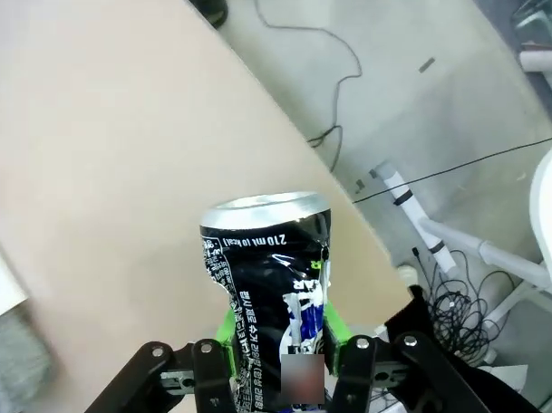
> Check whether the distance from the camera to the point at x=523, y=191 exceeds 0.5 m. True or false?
true
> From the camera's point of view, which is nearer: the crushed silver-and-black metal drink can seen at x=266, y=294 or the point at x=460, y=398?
the point at x=460, y=398
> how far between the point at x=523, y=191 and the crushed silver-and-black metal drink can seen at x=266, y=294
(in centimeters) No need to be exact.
146 cm
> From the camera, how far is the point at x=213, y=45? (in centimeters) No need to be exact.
21 cm
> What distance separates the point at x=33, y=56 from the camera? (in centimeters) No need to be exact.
22 cm
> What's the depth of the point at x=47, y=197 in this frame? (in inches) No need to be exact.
9 in
